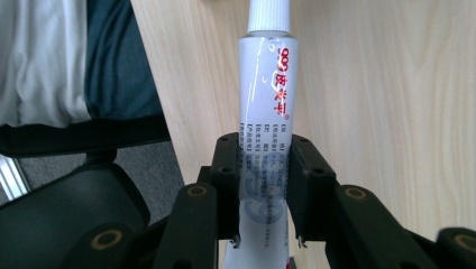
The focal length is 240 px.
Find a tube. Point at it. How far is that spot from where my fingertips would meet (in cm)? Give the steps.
Where the fingertips would meet: pixel (257, 148), depth ≈ 11.2 cm
Tube: pixel (268, 46), depth ≈ 8.4 cm
Forward = object depth − fingertip depth = 8.4 − 11.2 = -2.8 cm
Right of the fingertips ≈ 0.2 cm
Down from the fingertips ≈ -3.7 cm
Straight-line distance = √(forward² + right² + down²) = √((-2.8)² + 0.2² + (-3.7)²) = 4.6 cm
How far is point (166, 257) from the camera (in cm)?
5.0
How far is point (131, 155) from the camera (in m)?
1.02
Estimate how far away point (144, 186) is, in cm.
106.1
